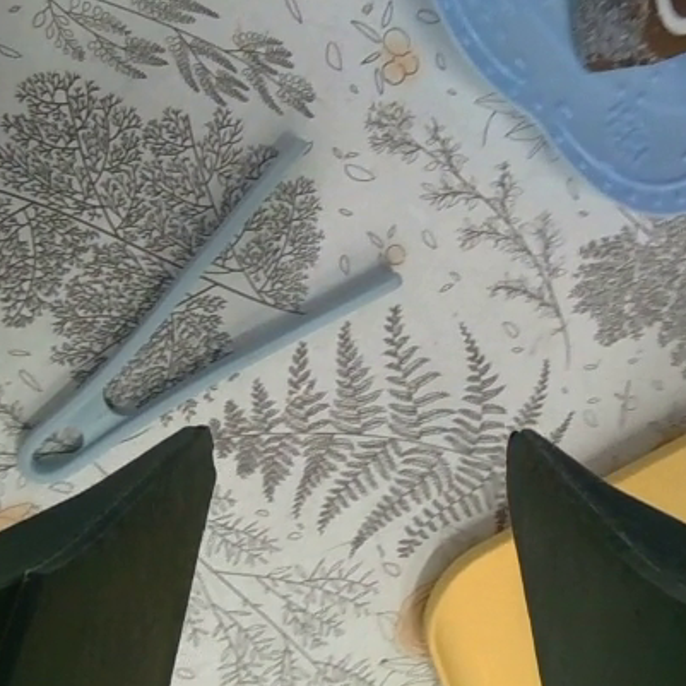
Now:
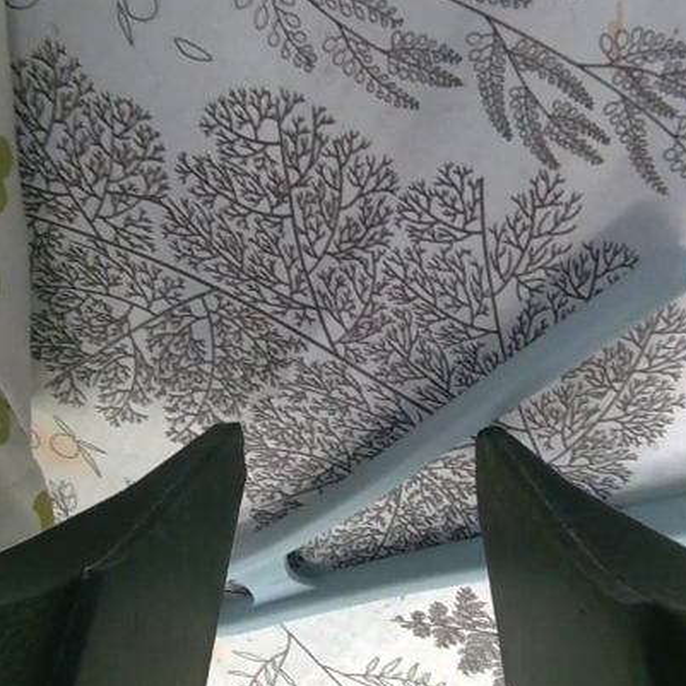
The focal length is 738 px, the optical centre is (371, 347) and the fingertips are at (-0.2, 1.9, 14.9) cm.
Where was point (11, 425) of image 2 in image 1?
out of view
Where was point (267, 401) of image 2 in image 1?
[75, 279]
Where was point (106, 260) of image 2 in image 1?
out of view
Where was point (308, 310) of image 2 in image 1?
[96, 209]
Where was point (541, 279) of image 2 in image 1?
[230, 170]
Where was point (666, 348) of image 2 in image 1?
[305, 203]
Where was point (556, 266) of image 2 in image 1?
[237, 161]
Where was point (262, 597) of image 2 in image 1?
[90, 435]
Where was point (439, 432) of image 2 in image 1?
[191, 279]
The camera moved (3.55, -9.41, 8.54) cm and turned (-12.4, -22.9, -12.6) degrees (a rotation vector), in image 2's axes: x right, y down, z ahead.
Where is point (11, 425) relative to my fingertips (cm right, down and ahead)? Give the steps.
In image 1: out of view, so can't triangulate
Estimated depth ≈ 13.3 cm
Right of the camera = (x − centre x) × depth / focal length = (11 − 371) × 13.3 / 738 = -6.5 cm
Down from the camera = (y − centre y) × depth / focal length = (425 − 347) × 13.3 / 738 = 1.4 cm
Offset = (right, down, depth) − fingertips = (-6.5, 1.4, 13.3) − (-0.2, 1.9, 14.9) = (-6.3, -0.5, -1.6) cm
Is that point where the fingertips would close? no
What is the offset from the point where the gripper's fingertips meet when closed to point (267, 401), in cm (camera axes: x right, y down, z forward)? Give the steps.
In image 1: (75, 279)
Lens distortion: small
With the camera's turn undone = (75, 279) rotated by (12.4, 22.9, 12.6) degrees = (415, 91)
Parallax in y = 91 − 401 = -310 px
Pixels from centre = 91 − 347 = -256 px
Depth = (focal length × move down − pixels from centre × move ahead) / parallax = (738 × (-9.41) − (-256) × 8.54) / (-310) = (-6944.58 − (-2186.24)) / (-310) = -4758.34 / (-310) = 15.3 cm
Right of the camera = (x − centre x) × depth / focal length = (267 − 371) × 15.3 / 738 = -2.2 cm
Down from the camera = (y − centre y) × depth / focal length = (401 − 347) × 15.3 / 738 = 1.1 cm
Offset = (right, down, depth) − fingertips = (-2.2, 1.1, 15.3) − (-0.2, 1.9, 14.9) = (-2.0, -0.8, 0.4) cm
Is that point where the fingertips would close? maybe
